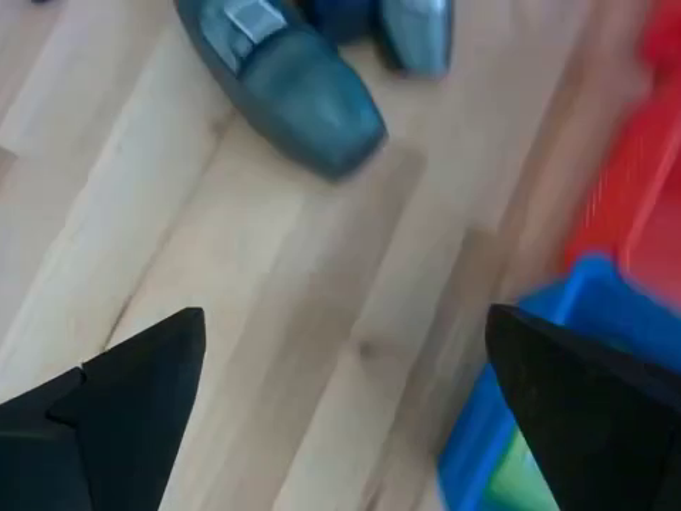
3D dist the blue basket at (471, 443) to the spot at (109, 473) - 5.6 inches.
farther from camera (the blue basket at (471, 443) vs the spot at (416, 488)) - The spot at (416, 488).
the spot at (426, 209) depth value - 8.4 inches.
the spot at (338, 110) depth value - 6.7 inches.
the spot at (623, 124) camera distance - 9.1 inches.
